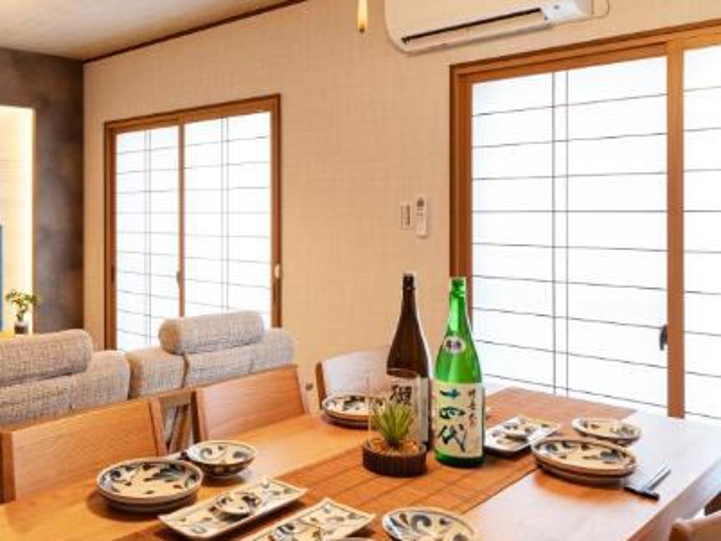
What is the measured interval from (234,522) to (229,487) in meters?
0.22

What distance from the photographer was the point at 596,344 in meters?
3.56

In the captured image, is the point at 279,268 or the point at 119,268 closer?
the point at 279,268

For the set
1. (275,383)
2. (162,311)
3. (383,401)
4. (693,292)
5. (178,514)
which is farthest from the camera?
(162,311)

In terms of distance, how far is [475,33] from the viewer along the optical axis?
353cm

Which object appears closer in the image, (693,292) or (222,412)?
(222,412)

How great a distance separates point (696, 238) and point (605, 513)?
6.22 feet

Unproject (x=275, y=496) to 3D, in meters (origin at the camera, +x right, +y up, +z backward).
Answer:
(-0.19, -0.46, -1.53)

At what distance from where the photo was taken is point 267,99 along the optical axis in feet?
14.7

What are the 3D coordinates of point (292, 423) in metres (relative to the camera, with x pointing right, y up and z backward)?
(-0.21, -0.42, -2.11)

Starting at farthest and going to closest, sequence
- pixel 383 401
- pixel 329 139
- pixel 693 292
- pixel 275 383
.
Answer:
pixel 329 139 → pixel 693 292 → pixel 275 383 → pixel 383 401

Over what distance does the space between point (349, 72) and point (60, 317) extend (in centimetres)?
318

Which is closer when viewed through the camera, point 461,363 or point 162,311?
point 461,363

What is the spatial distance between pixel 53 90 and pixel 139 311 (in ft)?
6.15

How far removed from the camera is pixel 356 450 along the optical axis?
6.26ft

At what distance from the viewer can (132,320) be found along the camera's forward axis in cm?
564

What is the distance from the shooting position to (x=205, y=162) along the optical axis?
5.00 m

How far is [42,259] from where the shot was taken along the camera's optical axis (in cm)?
549

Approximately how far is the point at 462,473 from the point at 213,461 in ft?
1.90

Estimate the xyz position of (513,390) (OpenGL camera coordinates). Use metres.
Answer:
(0.46, -0.39, -2.66)

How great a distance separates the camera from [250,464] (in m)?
1.76

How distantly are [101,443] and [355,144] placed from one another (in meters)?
2.72

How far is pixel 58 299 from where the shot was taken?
5661mm
